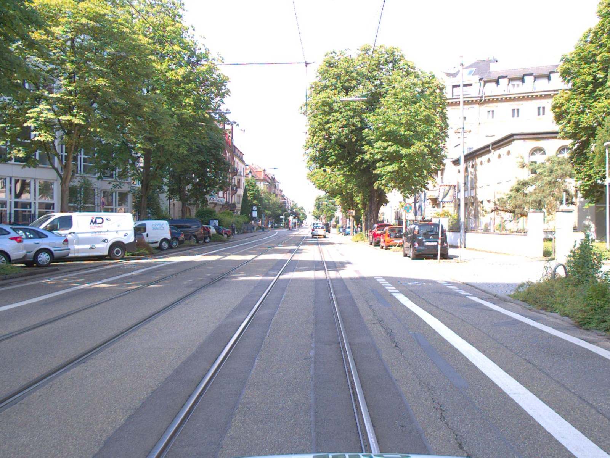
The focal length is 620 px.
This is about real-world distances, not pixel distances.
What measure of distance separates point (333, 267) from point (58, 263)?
10.3 metres

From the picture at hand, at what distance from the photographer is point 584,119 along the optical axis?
118ft

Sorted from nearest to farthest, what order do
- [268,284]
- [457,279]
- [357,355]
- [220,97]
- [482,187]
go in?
[357,355] < [268,284] < [457,279] < [220,97] < [482,187]

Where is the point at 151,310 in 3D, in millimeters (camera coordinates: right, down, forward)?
(-2653, 1348, 10767)

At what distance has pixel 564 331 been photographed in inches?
360

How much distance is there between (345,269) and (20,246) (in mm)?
10539

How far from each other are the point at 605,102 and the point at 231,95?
2428cm

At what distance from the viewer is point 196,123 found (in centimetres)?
4323

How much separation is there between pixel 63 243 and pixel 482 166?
41501mm

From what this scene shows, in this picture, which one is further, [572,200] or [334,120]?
[334,120]

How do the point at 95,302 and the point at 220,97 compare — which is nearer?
the point at 95,302

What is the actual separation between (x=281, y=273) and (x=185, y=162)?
34686 mm

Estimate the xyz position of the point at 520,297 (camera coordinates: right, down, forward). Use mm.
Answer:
(4849, 1463, 13713)

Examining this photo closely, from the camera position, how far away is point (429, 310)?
439 inches

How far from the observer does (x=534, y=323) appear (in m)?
9.87

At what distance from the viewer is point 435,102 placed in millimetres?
53618

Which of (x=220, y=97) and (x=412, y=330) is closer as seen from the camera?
(x=412, y=330)

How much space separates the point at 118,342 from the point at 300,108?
148 ft

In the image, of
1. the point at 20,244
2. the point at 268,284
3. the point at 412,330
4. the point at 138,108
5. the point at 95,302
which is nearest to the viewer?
the point at 412,330

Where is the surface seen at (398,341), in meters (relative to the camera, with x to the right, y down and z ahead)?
(1.23, 1.41, 8.09)

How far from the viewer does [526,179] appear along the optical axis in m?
41.4

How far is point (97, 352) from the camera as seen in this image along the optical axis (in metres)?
7.39

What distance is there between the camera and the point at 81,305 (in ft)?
37.8
